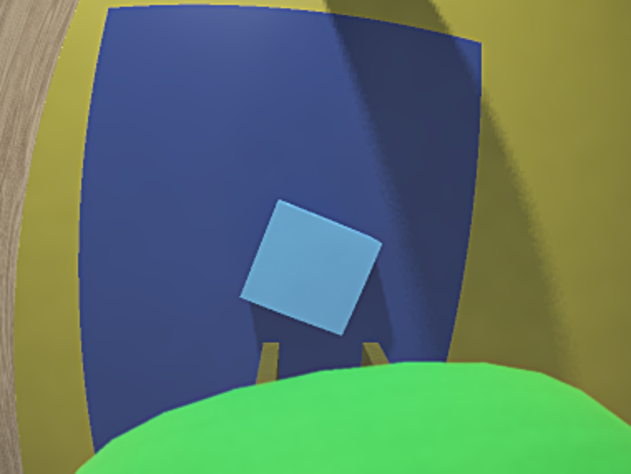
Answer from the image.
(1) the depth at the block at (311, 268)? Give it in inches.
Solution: Maybe 8.9 in.
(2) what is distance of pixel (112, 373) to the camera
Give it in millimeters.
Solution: 261 mm or so.
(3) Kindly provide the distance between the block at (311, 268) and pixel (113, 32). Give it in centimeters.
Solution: approx 22.2 cm
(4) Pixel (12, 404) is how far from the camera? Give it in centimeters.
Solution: 87.7 cm.
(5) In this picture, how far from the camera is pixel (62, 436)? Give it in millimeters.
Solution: It's 266 mm away.
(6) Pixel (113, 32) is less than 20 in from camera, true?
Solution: Yes.
